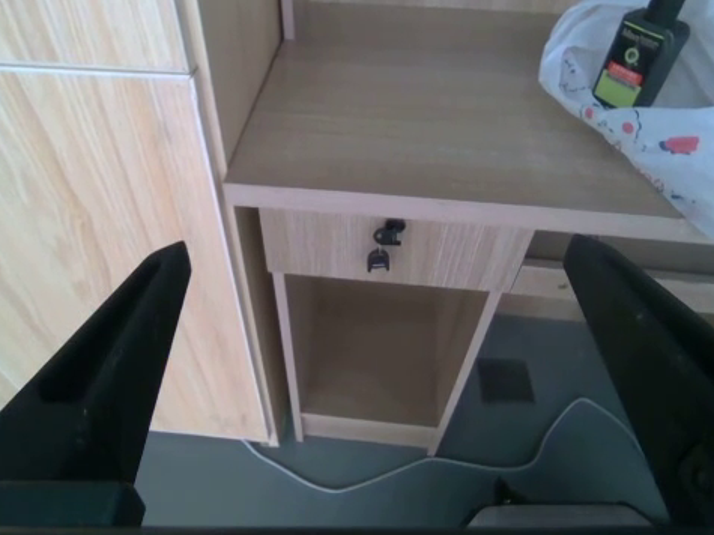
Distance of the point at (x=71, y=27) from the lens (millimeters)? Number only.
383

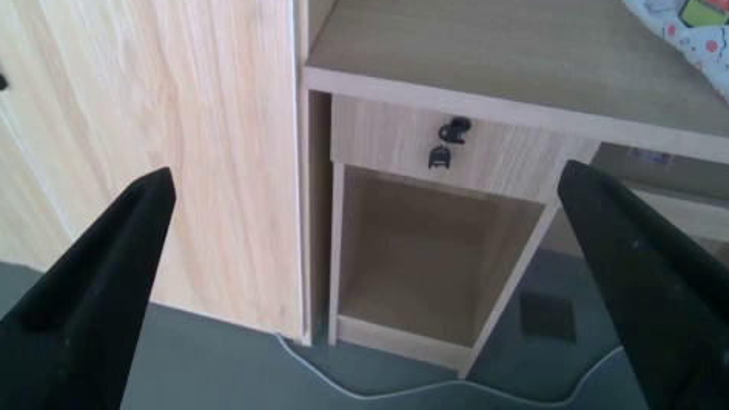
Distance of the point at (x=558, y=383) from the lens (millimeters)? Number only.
1092

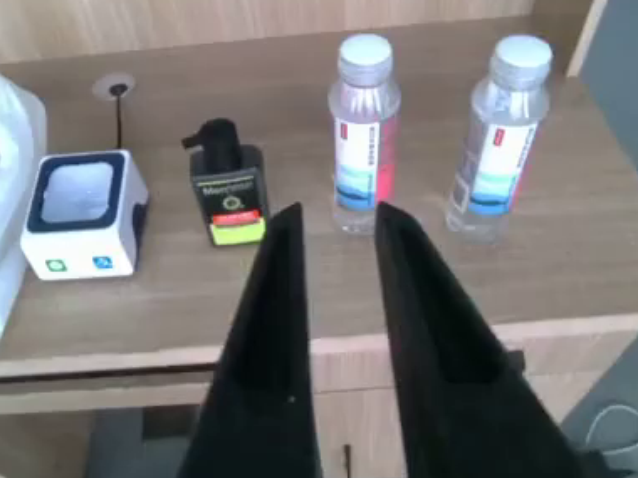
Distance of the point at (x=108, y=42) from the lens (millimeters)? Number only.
761

